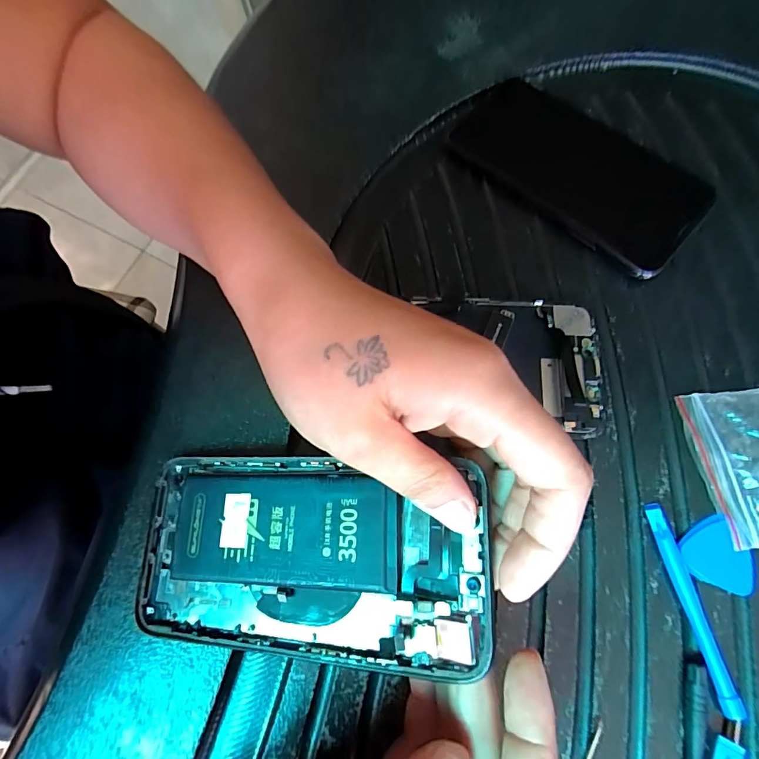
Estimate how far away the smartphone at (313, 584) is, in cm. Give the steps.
Opposite edges: (142, 570), (492, 575)
Physical size parallel to the image plane ≈ 14.5 cm
Apparent size = sqrt((492 - 142)^2 + (575 - 570)^2) = 350 px
Focal length ≈ 430 px
Depth = focal length * physical size / apparent size = 430 * 14.5 / 350 = 17.8 cm
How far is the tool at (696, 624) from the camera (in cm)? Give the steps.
Opposite edges: (650, 503), (738, 722)
Physical size parallel to the image plane ≈ 10.2 cm
Apparent size = sqrt((738 - 650)^2 + (722 - 503)^2) = 236 px
Depth = focal length * physical size / apparent size = 430 * 10.2 / 236 = 18.6 cm
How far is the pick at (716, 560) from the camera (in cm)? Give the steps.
Opposite edges: (694, 525), (749, 596)
Physical size parallel to the image plane ≈ 3.9 cm
Apparent size = sqrt((749 - 694)^2 + (596 - 525)^2) = 90 px
Depth = focal length * physical size / apparent size = 430 * 3.9 / 90 = 18.6 cm
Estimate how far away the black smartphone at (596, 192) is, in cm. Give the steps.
Opposite edges: (478, 101), (684, 239)
Physical size parallel to the image plane ≈ 14.2 cm
Apparent size = sqrt((684 - 478)^2 + (239 - 101)^2) = 248 px
Depth = focal length * physical size / apparent size = 430 * 14.2 / 248 = 24.6 cm
